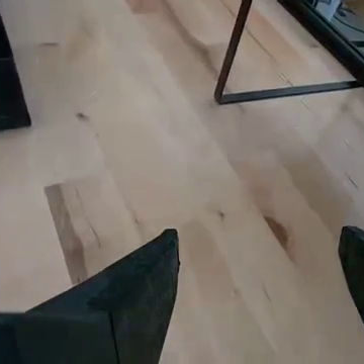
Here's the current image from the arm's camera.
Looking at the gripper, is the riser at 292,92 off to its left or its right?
The answer is right.
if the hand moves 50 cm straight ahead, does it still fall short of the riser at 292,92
no
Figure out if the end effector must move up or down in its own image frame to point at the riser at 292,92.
Up in the wrist-cam view.
